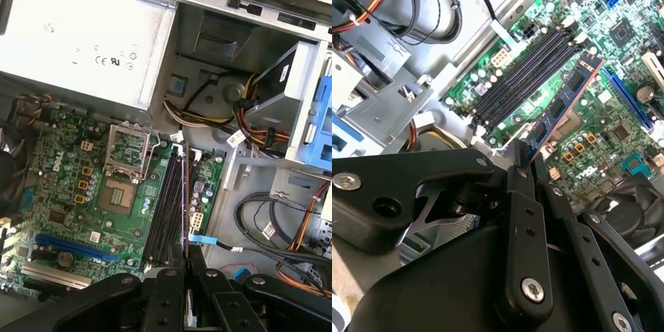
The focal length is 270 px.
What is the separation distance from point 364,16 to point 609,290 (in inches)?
10.91

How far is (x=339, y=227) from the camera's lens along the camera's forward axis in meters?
0.067

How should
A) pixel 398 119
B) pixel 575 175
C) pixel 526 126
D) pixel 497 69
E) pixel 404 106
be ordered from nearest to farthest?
pixel 398 119
pixel 404 106
pixel 497 69
pixel 526 126
pixel 575 175

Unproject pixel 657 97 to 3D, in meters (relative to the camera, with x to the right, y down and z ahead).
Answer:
(0.192, -0.083, 0.317)

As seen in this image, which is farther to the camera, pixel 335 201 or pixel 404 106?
pixel 404 106

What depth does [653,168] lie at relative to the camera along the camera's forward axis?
33.9 cm

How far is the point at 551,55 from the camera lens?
293 mm

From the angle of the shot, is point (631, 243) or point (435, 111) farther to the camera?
point (435, 111)

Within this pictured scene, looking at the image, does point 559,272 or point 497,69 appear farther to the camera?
point 497,69

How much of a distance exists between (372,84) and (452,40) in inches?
4.05

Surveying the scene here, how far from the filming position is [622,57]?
295mm

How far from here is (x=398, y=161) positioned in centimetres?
8.9

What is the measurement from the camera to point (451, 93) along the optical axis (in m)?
0.325

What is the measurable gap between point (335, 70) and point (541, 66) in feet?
0.660

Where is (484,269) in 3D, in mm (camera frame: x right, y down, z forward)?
(-3, 27, 72)

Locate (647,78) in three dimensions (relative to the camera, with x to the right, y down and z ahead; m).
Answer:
(0.174, -0.102, 0.306)

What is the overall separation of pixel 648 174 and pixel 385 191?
340 millimetres

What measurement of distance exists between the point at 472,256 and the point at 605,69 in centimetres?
28.9

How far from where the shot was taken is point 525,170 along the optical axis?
0.126m

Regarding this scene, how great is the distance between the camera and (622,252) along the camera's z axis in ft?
0.315

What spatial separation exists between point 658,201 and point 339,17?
0.352 m

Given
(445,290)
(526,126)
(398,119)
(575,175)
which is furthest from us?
(575,175)

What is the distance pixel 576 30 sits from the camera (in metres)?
0.273
